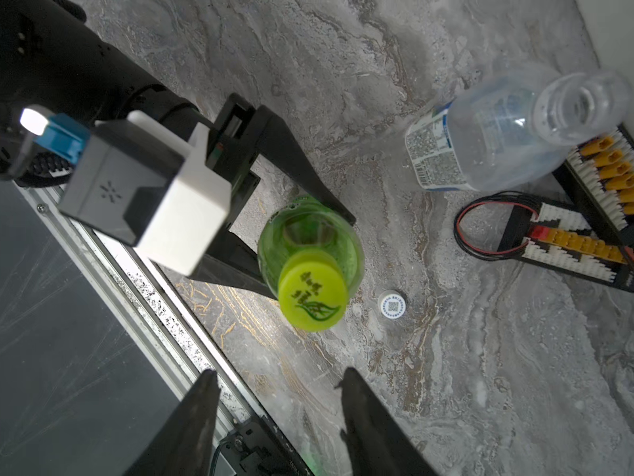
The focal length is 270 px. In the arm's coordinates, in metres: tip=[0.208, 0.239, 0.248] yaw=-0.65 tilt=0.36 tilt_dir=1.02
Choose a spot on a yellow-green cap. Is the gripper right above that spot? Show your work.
Yellow-green cap: at (314, 297)
Where the gripper would land: (289, 255)
Error right in the picture ~ 0.012 m
Error up in the picture ~ 0.023 m (measured parallel to the ground, though from here the point appears below the landing spot)
Picture right, in the arm's axes = (cos(yaw), sin(yaw)) = (cos(-0.65), sin(-0.65)) = (0.796, -0.605)
Picture up, in the arm's axes = (-sin(yaw), cos(yaw)) = (0.605, 0.796)
Move = error right * picture right + error up * picture up = 0.012 * (0.796, -0.605) + 0.023 * (0.605, 0.796) = (0.023, 0.011) m
Goal = tip + move = (0.208, 0.239) + (0.023, 0.011) = (0.231, 0.250) m
Distance to move = sqrt(0.023**2 + 0.011**2) = 0.025 m
Lined up (within 0.02 m)? 0.025 >= 0.02, so no
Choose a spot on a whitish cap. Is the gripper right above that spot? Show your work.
Whitish cap: at (391, 306)
Where the gripper would land: (289, 255)
Error right in the picture ~ 0.125 m
Error up in the picture ~ -0.053 m
Picture right, in the arm's axes = (cos(yaw), sin(yaw)) = (cos(-0.65), sin(-0.65)) = (0.796, -0.605)
Picture up, in the arm's axes = (-sin(yaw), cos(yaw)) = (0.605, 0.796)
Move = error right * picture right + error up * picture up = 0.125 * (0.796, -0.605) + (-0.053) * (0.605, 0.796) = (0.067, -0.118) m
Goal = tip + move = (0.208, 0.239) + (0.067, -0.118) = (0.275, 0.121) m
Distance to move = sqrt(0.067**2 + (-0.118)**2) = 0.136 m
Lined up (within 0.02 m)? 0.136 >= 0.02, so no
